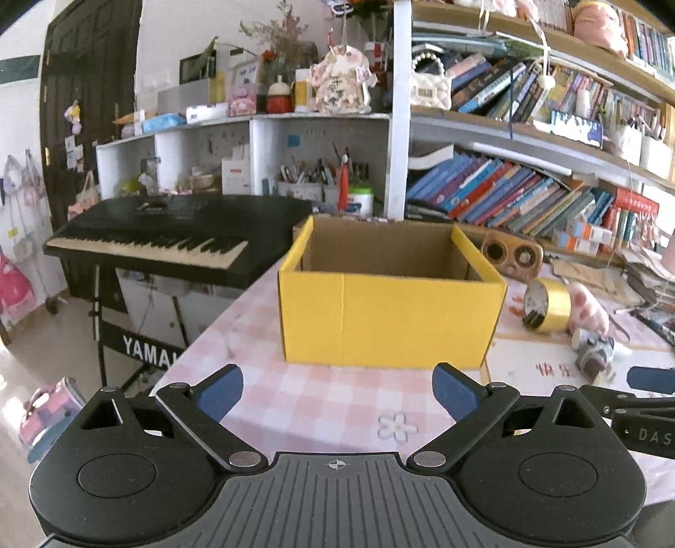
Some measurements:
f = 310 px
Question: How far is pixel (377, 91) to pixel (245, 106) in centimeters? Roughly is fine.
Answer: Around 38 cm.

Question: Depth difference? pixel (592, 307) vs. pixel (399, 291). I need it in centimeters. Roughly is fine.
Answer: Around 7 cm.

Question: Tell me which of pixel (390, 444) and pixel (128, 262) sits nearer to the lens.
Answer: Pixel (390, 444).

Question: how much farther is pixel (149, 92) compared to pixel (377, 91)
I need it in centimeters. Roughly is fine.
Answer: Around 33 cm.

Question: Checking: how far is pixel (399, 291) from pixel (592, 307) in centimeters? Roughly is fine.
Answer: Around 34 cm.

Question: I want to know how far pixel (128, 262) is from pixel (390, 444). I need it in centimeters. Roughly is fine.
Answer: Around 68 cm.

